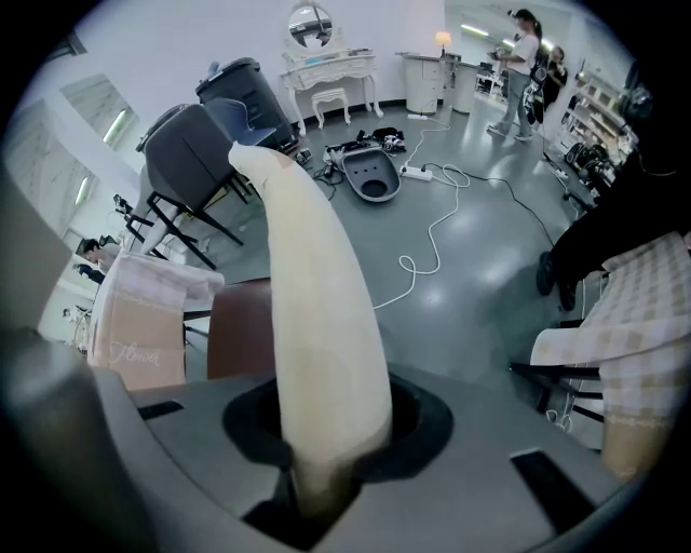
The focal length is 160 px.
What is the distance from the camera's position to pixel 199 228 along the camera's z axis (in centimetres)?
125.9

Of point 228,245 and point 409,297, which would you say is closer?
point 409,297

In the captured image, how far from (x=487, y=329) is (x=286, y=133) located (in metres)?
2.187

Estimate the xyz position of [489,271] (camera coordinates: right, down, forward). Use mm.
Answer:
(749, -44, 659)

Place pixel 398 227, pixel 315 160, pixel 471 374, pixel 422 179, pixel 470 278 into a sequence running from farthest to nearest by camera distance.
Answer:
pixel 315 160 → pixel 422 179 → pixel 398 227 → pixel 470 278 → pixel 471 374

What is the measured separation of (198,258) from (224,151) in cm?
93.5

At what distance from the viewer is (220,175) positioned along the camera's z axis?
0.627 m

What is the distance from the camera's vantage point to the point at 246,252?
996 millimetres

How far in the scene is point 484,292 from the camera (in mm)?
631

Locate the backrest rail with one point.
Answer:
(319,313)

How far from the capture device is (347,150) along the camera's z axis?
3.623 ft

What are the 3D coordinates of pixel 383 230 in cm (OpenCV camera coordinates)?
(22.6, -26.7, 84.1)

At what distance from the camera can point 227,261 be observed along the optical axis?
39.70 inches

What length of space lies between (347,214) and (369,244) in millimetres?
259

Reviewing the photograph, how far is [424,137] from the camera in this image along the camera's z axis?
1134 mm

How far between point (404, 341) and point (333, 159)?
126.4 centimetres

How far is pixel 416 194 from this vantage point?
899 millimetres

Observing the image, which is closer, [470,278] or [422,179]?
[470,278]
